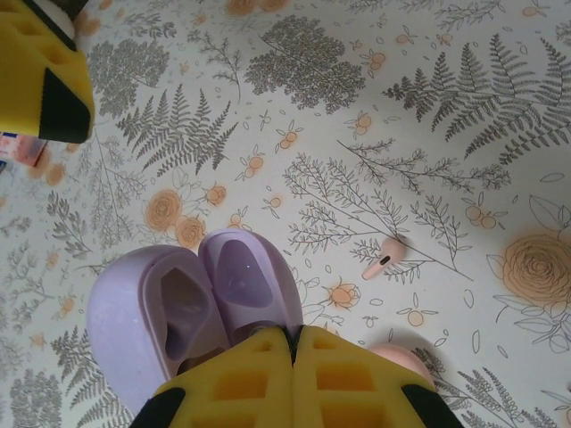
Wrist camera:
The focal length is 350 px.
[INFO] lens-to-charging case near x=187, y=308 distance: 8 centimetres
[INFO] the spot at x=134, y=111 camera depth: 38 centimetres
[INFO] camera range to the spot at x=480, y=376: 20 centimetres
[INFO] measured depth of the spot at x=327, y=113: 29 centimetres
[INFO] distance from camera to the spot at x=273, y=234: 27 centimetres
[INFO] measured distance the charging case near x=187, y=308 to the spot at x=273, y=234: 19 centimetres
